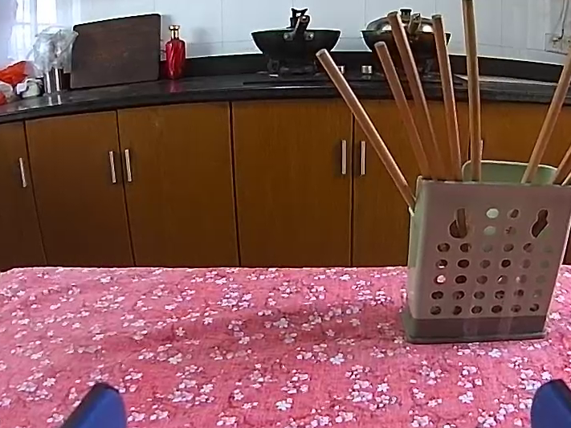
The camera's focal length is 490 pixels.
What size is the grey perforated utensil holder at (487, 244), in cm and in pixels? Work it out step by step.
True span: about 15.1 cm
Edges: (483, 340), (498, 162)
Span in pixels = sqrt((498 - 483)^2 + (340 - 162)^2) = 179 px
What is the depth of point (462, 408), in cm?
32.1
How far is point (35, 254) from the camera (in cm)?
159.9
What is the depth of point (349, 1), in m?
1.809
